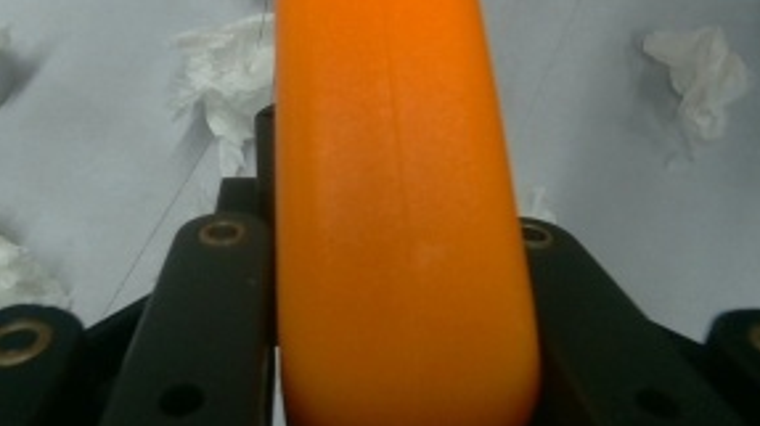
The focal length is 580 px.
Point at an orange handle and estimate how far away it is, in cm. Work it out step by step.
Pixel: (403, 284)
Opposite edges: (276, 194), (509, 189)
Size in pixels = sqrt((509 - 276)**2 + (194 - 189)**2) = 233 px
Real size ~ 2.9 cm
Depth = focal length * real size / size in pixels = 580 * 2.9 / 233 = 7.2 cm
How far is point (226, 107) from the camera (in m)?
0.177
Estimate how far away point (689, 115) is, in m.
0.206
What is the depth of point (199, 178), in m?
0.188
